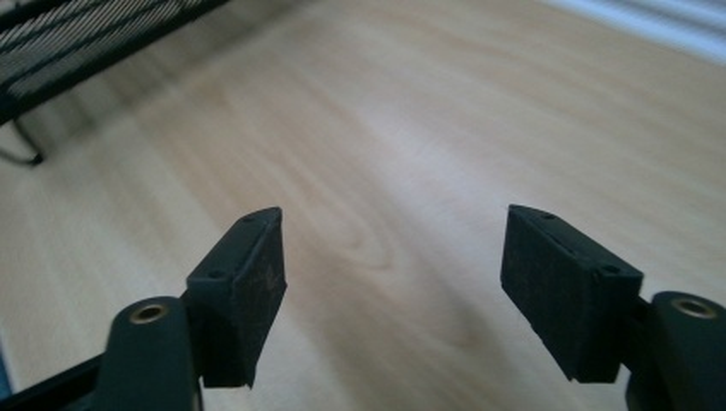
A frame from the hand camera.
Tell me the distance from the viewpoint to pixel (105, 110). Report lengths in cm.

19.5

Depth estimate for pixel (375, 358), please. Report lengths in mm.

115

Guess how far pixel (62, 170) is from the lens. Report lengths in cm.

17.5

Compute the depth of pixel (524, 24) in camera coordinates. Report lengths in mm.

191

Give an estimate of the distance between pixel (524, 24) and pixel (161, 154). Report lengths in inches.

7.5

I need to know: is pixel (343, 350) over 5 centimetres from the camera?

Yes

